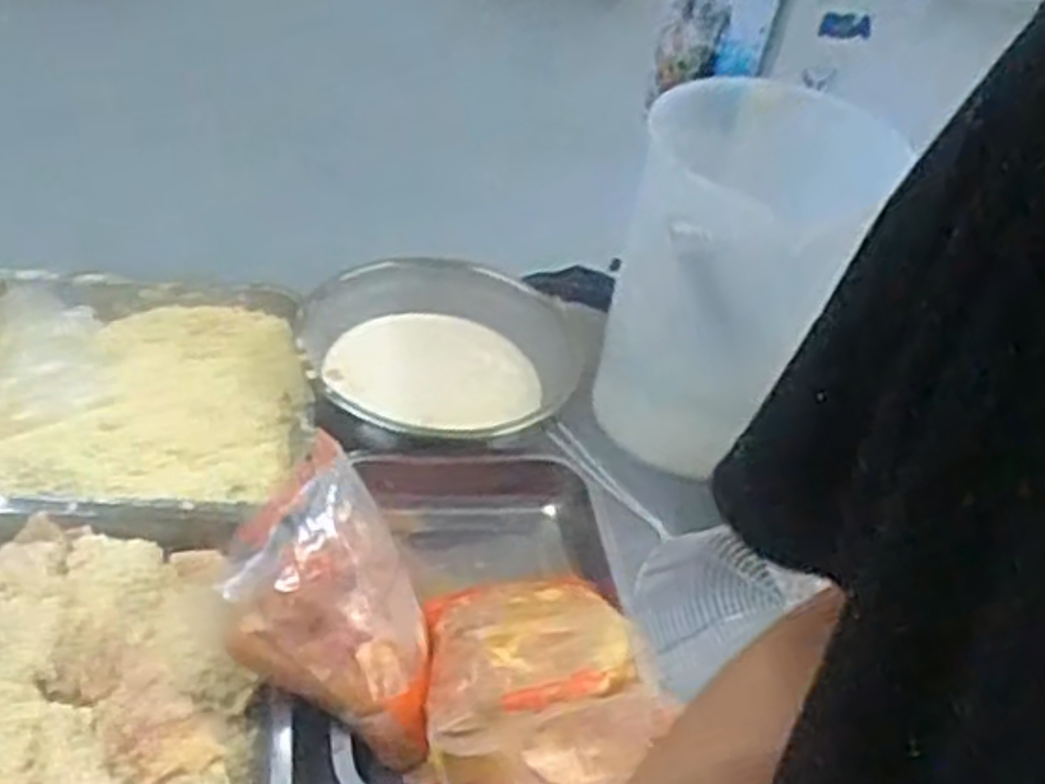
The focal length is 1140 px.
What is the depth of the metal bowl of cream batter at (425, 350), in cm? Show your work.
Edge pixels: (302, 350), (583, 350)
Physical size ≈ 23.6 cm
Size in the image = 583 - 302 = 281 px
Distance from the camera = focal length · physical size / size in the image = 1140 · 23.6 / 281 = 95.7 cm
